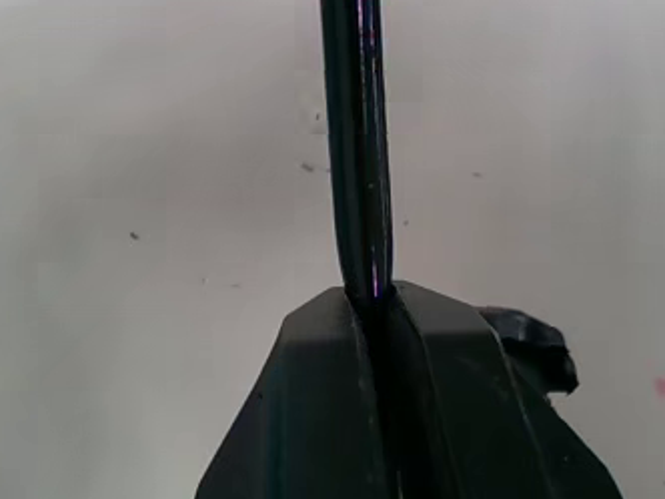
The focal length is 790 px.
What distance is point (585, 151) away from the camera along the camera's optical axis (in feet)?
0.88

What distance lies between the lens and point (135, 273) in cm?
21.1

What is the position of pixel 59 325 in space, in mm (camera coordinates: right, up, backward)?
(-69, -19, -198)

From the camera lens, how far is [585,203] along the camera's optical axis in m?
0.25

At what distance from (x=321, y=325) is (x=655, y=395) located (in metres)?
0.16

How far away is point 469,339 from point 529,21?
0.27 metres

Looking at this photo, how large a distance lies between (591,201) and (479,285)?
0.06 meters

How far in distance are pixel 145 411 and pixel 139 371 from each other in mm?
11

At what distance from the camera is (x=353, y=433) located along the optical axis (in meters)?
0.07

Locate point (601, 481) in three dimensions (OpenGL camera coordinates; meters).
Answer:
(0.022, -0.019, -0.067)

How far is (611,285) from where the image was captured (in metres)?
0.23

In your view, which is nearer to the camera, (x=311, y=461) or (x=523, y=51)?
(x=311, y=461)

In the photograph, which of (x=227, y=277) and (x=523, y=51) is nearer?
(x=227, y=277)

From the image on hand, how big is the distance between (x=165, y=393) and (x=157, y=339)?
16mm

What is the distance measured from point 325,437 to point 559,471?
1.9cm

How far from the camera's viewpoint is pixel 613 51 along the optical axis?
1.020 feet

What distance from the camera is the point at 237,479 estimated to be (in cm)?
6.8

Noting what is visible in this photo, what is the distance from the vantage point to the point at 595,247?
242 mm

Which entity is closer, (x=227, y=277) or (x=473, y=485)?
(x=473, y=485)

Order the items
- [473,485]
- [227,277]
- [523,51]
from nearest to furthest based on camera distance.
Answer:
1. [473,485]
2. [227,277]
3. [523,51]

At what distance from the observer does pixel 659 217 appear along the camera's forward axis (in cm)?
25.5

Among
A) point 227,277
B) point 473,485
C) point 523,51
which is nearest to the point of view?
point 473,485

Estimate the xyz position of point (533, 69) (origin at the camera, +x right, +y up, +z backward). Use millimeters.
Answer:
(74, 67, -295)
